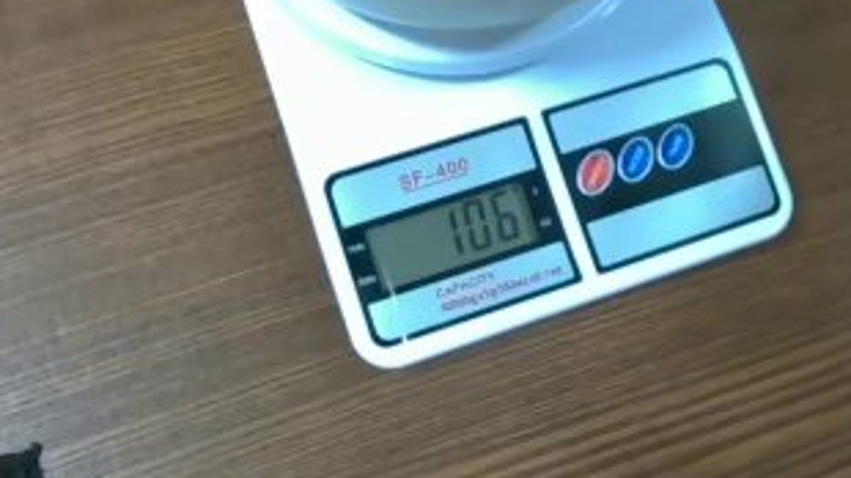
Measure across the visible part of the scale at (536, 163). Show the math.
Actual size ~ 15.0 cm
Edges: (293, 148), (715, 8)
Size in pixels = sqrt((715 - 293)**2 + (148 - 8)**2) = 445 px
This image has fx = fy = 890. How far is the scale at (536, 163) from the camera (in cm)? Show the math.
Depth = focal length * actual size / size in pixels = 890 * 15.0 / 445 = 30.0 cm
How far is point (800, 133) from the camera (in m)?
0.32
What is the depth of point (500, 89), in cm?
28.9
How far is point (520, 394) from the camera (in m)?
0.28
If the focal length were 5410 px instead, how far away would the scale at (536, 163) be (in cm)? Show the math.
Depth = focal length * actual size / size in pixels = 5410 * 15.0 / 445 = 182.4 cm
